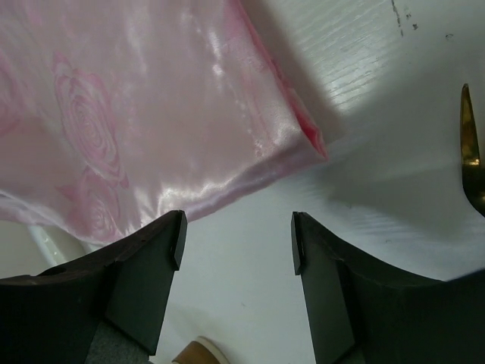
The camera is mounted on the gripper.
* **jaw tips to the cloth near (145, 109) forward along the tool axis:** 9.1 cm
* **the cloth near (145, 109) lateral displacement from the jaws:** left by 6.8 cm
